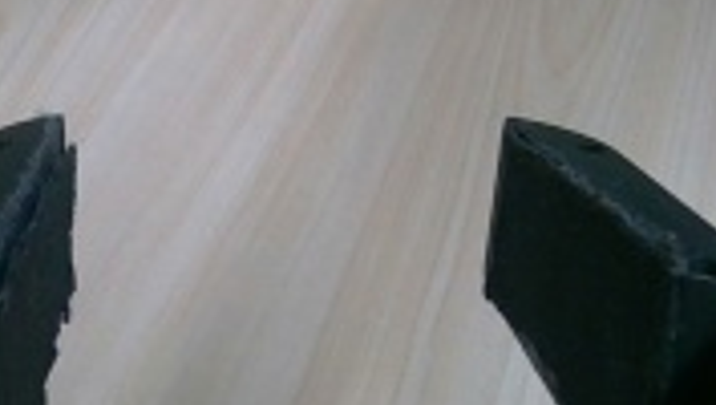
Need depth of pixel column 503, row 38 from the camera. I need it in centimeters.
About 29 cm.
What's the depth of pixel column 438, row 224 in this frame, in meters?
The depth is 0.25 m.
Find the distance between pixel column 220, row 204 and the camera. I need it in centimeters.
Close to 24 cm.
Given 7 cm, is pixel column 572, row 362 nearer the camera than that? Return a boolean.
false
